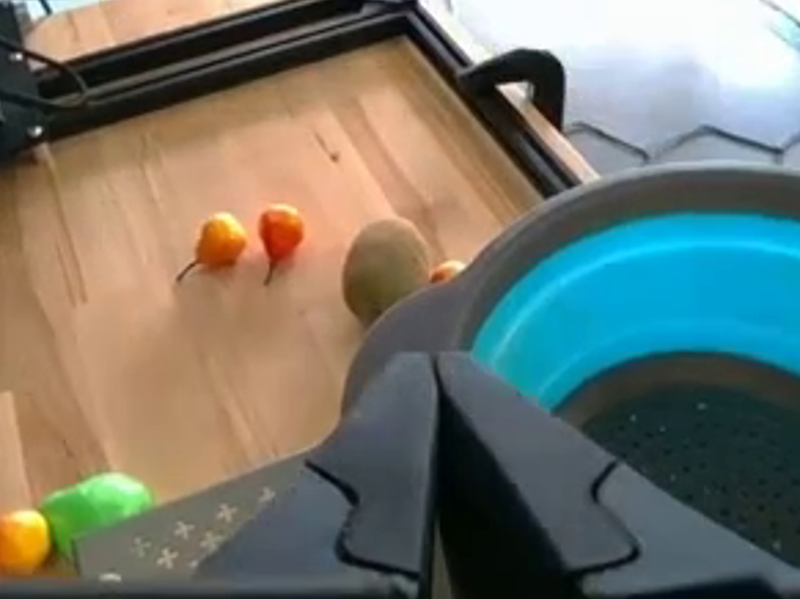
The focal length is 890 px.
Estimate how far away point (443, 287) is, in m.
0.280
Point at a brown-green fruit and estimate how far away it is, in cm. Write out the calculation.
Location: (386, 267)
Edges: (344, 292), (420, 238)
Apparent span = sqrt((420 - 344)^2 + (292 - 238)^2) = 93 px
Real span ≈ 5.6 cm
Depth = focal length * real span / apparent span = 890 * 5.6 / 93 = 53.6 cm
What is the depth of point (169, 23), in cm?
79.0
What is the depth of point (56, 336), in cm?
55.7
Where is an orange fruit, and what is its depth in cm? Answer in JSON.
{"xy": [20, 542], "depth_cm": 43.9}
